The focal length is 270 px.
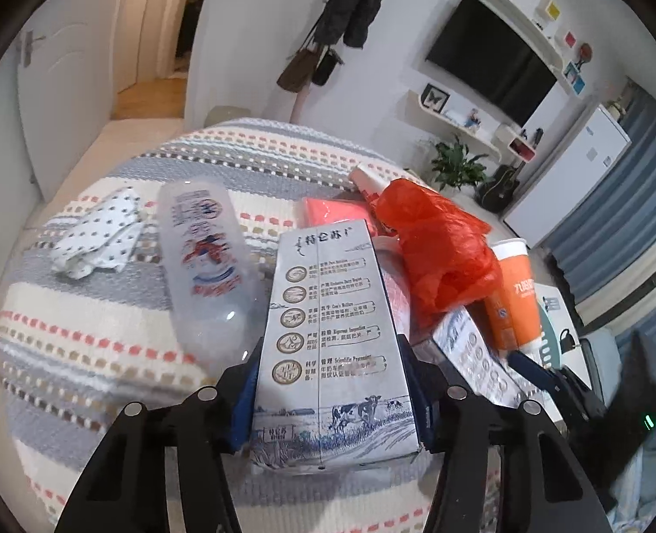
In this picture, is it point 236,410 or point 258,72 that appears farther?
point 258,72

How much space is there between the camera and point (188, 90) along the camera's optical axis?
124.4 centimetres

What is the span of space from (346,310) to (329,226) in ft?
0.21

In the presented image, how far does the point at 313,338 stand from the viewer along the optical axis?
10.3cm

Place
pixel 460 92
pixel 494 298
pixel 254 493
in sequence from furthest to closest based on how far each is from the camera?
pixel 460 92 > pixel 494 298 > pixel 254 493

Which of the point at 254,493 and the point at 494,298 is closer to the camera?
the point at 254,493

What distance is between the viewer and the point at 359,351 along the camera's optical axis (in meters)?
0.10

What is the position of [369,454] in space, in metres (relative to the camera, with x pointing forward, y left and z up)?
(0.067, -0.013, -0.059)

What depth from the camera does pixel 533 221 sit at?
2.00 metres

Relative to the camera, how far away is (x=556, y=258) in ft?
6.74

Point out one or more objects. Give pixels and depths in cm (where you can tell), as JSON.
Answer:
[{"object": "striped cloth", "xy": [96, 319]}, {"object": "crumpled dotted tissue", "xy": [96, 237]}, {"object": "red plastic bag", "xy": [438, 245], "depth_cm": 14.8}, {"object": "grey-blue milk carton", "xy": [330, 336], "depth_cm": 10.3}, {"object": "orange cup", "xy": [513, 297], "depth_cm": 21.1}, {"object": "clear plastic bottle", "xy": [204, 258]}]

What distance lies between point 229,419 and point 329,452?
1.31 inches

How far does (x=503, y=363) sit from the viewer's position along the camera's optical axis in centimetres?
22.4

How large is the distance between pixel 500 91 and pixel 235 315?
86.76 inches

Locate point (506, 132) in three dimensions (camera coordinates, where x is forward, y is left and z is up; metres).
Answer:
(1.609, -1.451, 1.120)

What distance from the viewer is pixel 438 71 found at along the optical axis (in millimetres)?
1300

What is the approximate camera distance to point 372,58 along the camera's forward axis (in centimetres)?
123.9

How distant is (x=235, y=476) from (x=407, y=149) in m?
2.11
